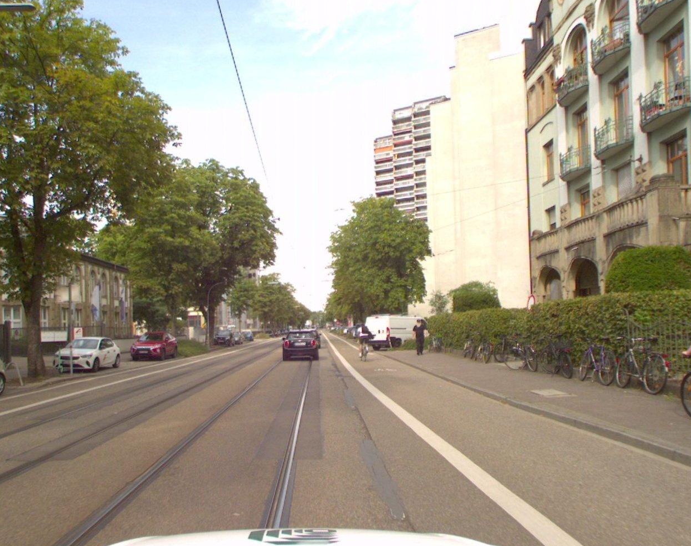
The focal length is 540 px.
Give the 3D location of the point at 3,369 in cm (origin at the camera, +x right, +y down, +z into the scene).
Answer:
(-944, 261, 1368)

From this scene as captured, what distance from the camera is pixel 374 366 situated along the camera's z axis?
20957 mm

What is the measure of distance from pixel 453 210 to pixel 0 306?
146 feet

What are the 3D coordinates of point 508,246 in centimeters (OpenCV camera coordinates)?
(1082, -163, 3873)

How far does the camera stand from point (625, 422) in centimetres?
795

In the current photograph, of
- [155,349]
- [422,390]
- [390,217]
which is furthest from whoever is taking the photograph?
[390,217]

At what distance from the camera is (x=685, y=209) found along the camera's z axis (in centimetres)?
1750

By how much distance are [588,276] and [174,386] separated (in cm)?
1900

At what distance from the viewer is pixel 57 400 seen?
11.9m

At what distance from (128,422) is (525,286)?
109 ft

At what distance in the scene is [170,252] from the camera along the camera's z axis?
37.3 metres

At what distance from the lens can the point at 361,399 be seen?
11290 mm

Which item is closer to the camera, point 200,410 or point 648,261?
point 200,410

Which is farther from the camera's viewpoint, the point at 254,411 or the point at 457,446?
the point at 254,411

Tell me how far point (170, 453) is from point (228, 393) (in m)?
6.28

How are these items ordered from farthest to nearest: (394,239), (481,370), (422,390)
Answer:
(394,239)
(481,370)
(422,390)

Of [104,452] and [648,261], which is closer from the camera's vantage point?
[104,452]

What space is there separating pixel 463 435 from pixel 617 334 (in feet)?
20.1

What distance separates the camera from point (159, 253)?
34.9 metres

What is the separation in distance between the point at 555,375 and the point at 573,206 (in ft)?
47.5

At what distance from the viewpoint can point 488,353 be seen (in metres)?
20.2

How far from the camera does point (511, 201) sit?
38.9 meters

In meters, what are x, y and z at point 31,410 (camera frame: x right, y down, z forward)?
(-6.61, 2.83, 10.44)
